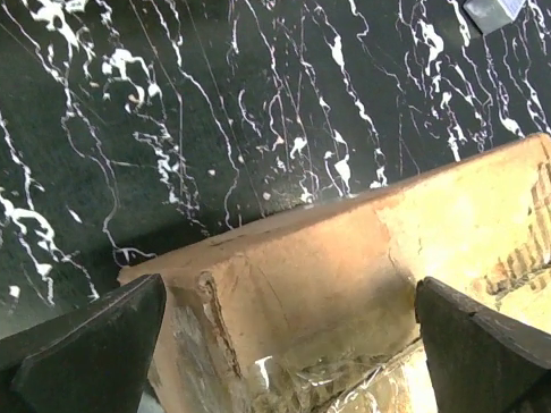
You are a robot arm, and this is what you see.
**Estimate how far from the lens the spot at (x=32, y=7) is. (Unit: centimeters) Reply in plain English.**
Somewhere near 30.7 centimetres.

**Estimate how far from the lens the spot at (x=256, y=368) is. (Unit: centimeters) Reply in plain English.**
Somewhere near 12.0 centimetres.

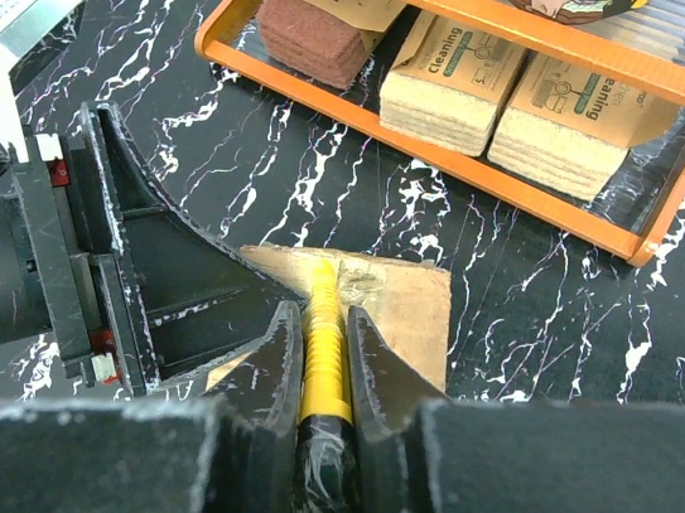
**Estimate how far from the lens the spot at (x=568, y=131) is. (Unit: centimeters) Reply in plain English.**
Somewhere near 39.4 centimetres.

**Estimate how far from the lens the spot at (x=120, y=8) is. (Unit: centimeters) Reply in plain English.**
Somewhere near 61.5 centimetres.

